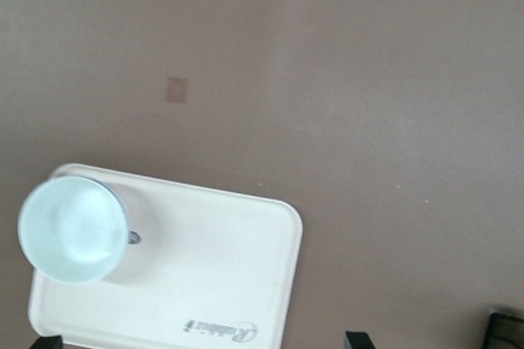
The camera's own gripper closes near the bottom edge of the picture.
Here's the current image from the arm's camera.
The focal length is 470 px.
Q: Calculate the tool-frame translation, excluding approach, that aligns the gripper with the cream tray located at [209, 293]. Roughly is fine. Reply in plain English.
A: Shift 22 mm to the left and 129 mm down.
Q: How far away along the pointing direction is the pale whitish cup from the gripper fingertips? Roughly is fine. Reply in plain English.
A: Looks like 384 mm.
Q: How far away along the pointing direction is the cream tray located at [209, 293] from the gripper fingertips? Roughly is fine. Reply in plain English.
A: Looks like 396 mm.
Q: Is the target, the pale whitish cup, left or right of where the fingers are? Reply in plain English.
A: Hmm, left.
